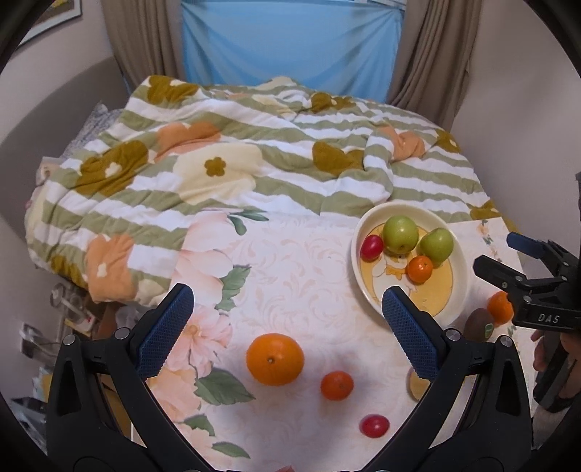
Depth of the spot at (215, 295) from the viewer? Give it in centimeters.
~26.2 centimeters.
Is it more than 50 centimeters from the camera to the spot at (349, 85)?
Yes.
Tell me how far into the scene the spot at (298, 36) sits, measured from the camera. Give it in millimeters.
~970 millimeters.
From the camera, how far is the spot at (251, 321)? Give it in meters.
~0.246 meters.
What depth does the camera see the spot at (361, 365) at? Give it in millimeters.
~215 millimeters.
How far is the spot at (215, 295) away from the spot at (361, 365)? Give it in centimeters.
~20.0 centimeters.
